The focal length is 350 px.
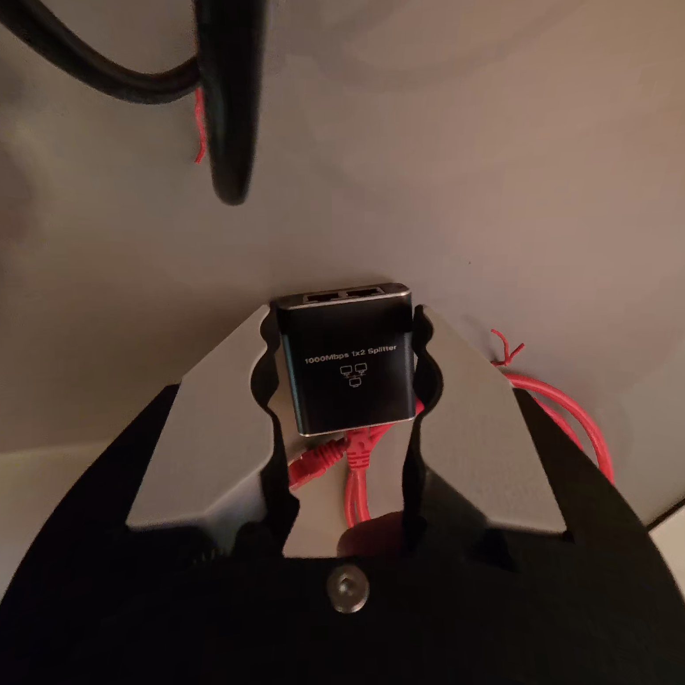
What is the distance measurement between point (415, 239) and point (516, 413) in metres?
0.089

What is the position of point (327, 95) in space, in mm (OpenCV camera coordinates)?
(-5, -87, 125)

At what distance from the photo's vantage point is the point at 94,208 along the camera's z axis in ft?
0.429

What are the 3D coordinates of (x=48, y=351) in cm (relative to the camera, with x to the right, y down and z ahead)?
(-12.3, 0.4, 15.0)

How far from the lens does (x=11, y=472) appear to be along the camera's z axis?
17.0 centimetres

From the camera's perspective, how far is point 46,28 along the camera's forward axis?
0.053 meters

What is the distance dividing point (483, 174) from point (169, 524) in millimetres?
154

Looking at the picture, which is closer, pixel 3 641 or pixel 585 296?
pixel 3 641

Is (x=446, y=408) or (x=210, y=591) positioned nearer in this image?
(x=210, y=591)

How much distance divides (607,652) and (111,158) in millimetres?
174

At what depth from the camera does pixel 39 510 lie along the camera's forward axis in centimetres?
18.1

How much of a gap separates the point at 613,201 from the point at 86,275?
0.219 meters

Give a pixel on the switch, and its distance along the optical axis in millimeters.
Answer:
(348,374), 146 millimeters

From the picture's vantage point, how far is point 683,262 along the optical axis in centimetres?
16.7

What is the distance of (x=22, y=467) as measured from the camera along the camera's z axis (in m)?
0.170

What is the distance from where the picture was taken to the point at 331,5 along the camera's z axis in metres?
0.115

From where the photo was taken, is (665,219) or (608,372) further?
(608,372)

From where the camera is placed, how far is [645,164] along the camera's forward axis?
147 mm
